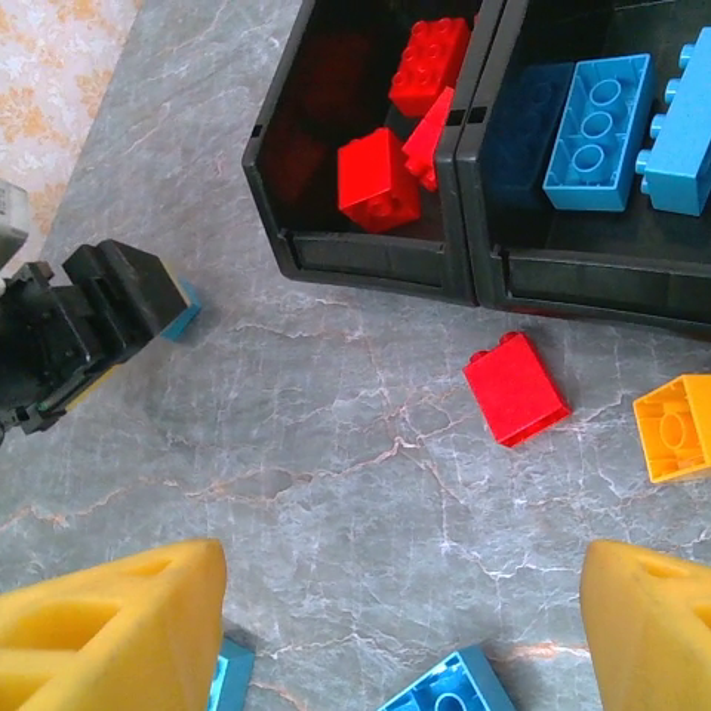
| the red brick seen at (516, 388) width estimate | 0.03 m. |
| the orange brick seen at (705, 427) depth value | 0.19 m. |
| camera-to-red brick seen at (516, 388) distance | 0.24 m. |
